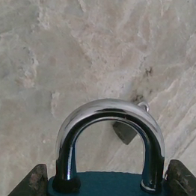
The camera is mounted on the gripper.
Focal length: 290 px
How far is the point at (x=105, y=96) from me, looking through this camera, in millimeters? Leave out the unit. 307
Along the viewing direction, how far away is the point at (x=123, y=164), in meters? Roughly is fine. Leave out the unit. 0.36
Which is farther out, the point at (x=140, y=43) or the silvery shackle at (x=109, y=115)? point at (x=140, y=43)
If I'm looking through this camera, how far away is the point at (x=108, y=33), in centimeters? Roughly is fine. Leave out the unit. 29
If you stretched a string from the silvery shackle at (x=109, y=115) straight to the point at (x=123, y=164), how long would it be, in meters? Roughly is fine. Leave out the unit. 0.28
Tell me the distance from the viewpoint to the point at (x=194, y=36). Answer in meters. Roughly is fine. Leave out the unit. 0.38
